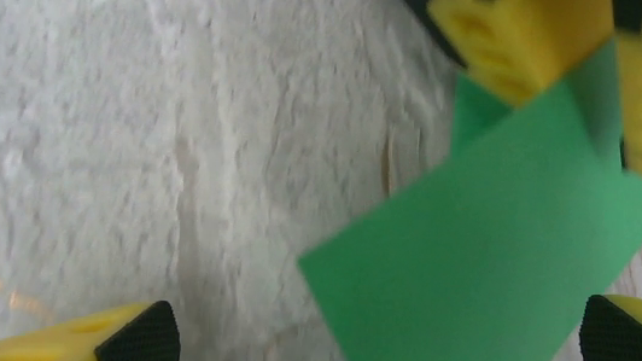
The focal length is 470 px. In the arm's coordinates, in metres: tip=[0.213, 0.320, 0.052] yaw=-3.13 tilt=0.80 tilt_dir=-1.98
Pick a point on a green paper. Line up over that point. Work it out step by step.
Green paper: at (451, 292)
Spot straight below the gripper: (378, 321)
Error right in the picture ≈ 0.020 m
Error up in the picture ≈ 0.005 m
Picture right, in the arm's axes = (cos(yaw), sin(yaw)) = (cos(-3.13), sin(-3.13)) = (-1.000, -0.012)
Picture up, in the arm's axes = (-sin(yaw), cos(yaw)) = (0.012, -1.000)
Move = error right × picture right + error up × picture up = 0.020 × (-1.000, -0.012) + 0.005 × (0.012, -1.000) = (-0.020, -0.005) m
New position = tip + move = (0.213, 0.320) + (-0.020, -0.005) = (0.193, 0.315) m
Distance to move = √((-0.020)² + (-0.005)²) = 0.021 m
Lined up before the move (within 0.02 m)? 0.021 ≥ 0.02, so no
